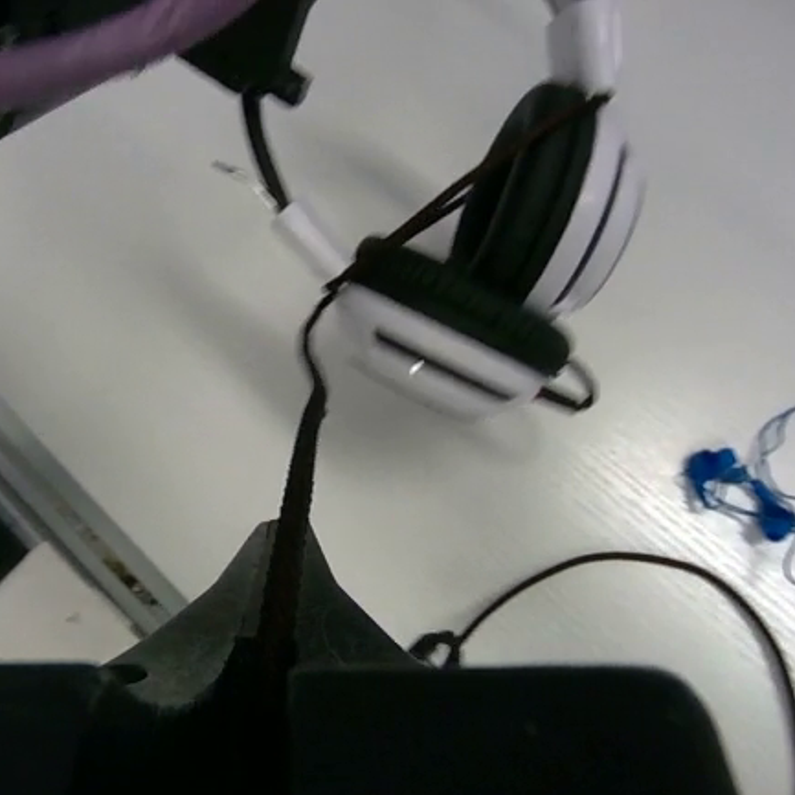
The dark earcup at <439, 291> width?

2.1 centimeters

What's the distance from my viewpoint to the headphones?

26.9 centimeters

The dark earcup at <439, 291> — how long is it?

8.6 centimeters

